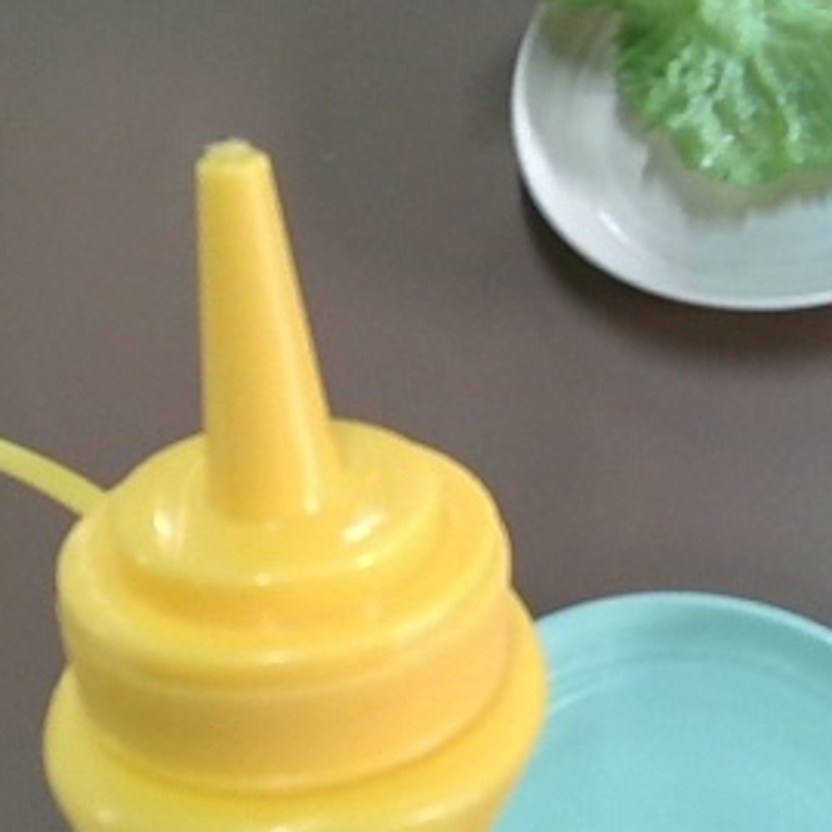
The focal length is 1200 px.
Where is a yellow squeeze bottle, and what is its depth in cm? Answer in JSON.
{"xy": [297, 707], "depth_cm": 8.4}
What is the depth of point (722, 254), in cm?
40.7
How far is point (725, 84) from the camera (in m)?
0.401
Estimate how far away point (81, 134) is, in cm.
56.6
